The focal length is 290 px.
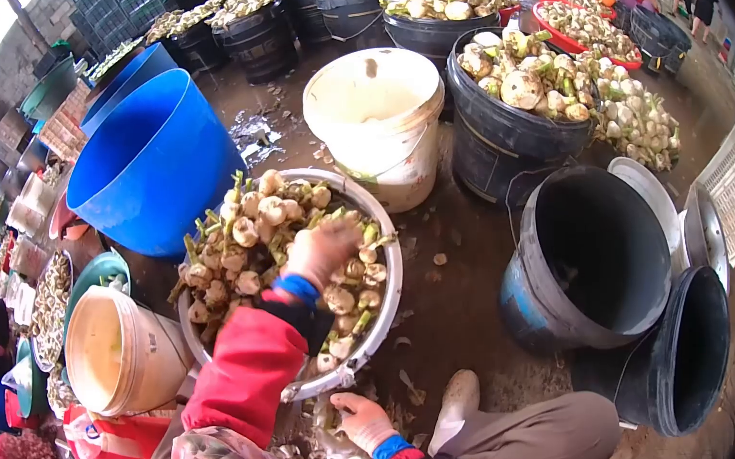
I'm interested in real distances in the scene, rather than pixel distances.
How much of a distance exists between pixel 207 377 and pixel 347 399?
0.829ft

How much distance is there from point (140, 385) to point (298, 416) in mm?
403

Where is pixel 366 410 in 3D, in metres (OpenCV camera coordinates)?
(0.003, 0.279, 0.391)

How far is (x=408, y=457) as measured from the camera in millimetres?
319

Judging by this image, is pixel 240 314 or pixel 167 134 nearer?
pixel 240 314

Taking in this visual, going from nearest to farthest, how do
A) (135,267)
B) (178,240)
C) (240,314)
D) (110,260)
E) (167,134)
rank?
(240,314) < (167,134) < (178,240) < (110,260) < (135,267)

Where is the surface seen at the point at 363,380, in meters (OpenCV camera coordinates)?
(-0.003, 0.352, 0.620)

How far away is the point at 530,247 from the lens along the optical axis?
1.324 feet

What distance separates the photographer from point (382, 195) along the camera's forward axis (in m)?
0.76

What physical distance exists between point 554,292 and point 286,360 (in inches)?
14.26

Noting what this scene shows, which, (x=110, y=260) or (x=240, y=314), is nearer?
(x=240, y=314)

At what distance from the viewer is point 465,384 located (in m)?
0.56

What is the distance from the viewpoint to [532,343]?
590 mm

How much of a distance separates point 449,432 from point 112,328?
0.79 metres

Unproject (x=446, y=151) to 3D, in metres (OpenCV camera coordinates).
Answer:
(0.262, -0.257, 0.924)

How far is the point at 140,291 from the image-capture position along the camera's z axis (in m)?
0.87

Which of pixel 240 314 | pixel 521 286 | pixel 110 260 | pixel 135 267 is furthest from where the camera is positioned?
pixel 135 267

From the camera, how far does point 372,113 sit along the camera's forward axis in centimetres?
76.4

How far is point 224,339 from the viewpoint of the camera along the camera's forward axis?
0.953 feet

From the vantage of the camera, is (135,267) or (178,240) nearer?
(178,240)

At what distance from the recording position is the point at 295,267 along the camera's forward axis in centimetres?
36.6

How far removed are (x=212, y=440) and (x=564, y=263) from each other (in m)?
0.81

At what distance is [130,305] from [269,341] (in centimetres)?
43.8
